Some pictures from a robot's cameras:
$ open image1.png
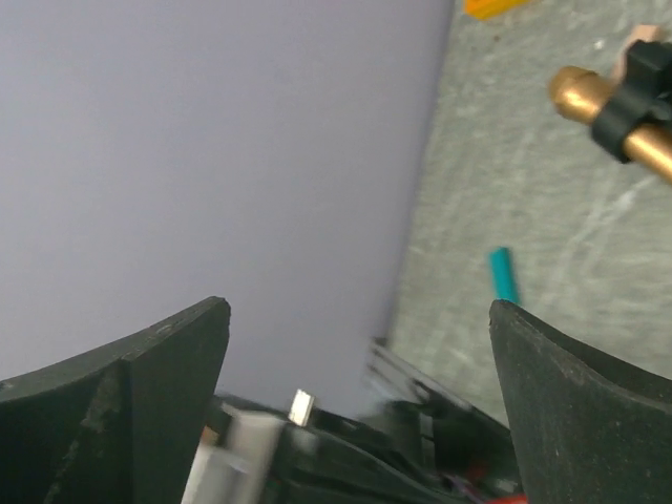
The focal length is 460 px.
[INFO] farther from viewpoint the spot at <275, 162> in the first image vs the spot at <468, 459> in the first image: spot at <275, 162> in the first image
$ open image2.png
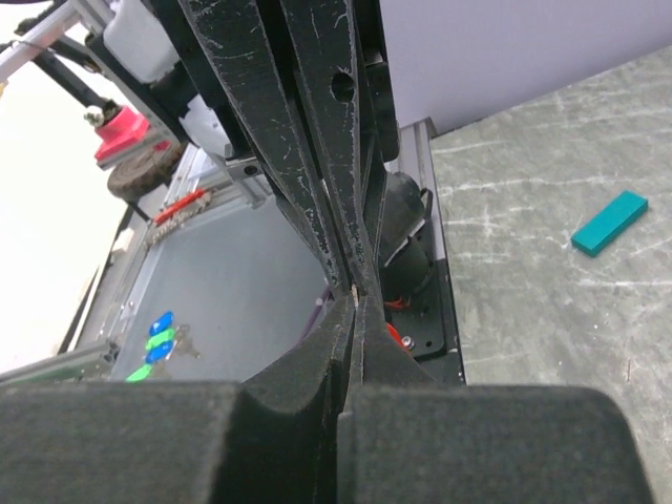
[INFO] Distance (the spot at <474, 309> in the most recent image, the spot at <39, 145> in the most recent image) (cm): 293.4
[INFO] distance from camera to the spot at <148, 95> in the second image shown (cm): 47.3
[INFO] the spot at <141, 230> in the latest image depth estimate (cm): 292.3
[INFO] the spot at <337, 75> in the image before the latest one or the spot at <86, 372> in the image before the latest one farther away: spot at <337, 75> in the image before the latest one
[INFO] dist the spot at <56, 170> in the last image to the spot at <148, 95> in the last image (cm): 266.4
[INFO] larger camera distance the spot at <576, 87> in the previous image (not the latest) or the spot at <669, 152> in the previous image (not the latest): spot at <576, 87> in the previous image (not the latest)
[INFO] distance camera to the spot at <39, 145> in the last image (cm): 267.4
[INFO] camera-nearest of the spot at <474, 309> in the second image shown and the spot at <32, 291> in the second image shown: spot at <474, 309> in the second image shown
